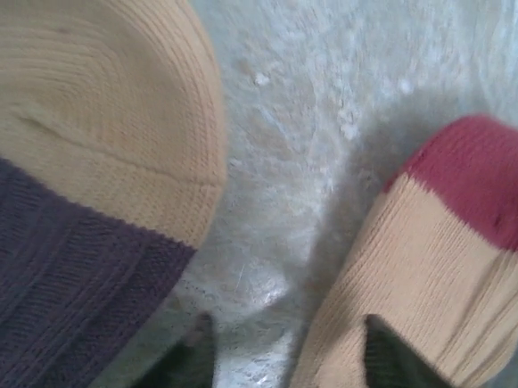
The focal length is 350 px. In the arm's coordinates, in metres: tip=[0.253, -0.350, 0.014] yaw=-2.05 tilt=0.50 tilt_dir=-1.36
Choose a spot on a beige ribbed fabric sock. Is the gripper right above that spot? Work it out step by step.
Beige ribbed fabric sock: pixel (456, 260)
Where the gripper would land: (276, 320)
Offset right in the picture ≈ 0.059 m
Offset up in the picture ≈ 0.015 m
Picture right, in the arm's axes = (cos(yaw), sin(yaw)) = (cos(-2.05), sin(-2.05)) = (-0.461, -0.887)
Picture up, in the arm's axes = (-sin(yaw), cos(yaw)) = (0.887, -0.461)
Move = offset right · picture right + offset up · picture up = 0.059 · (-0.461, -0.887) + 0.015 · (0.887, -0.461) = (-0.014, -0.059) m
Target = tip + move = (0.253, -0.350) + (-0.014, -0.059) = (0.239, -0.409) m
Length of the move = √((-0.014)² + (-0.059)²) = 0.061 m
Lined up (within 0.02 m)? 0.061 ≥ 0.02, so no
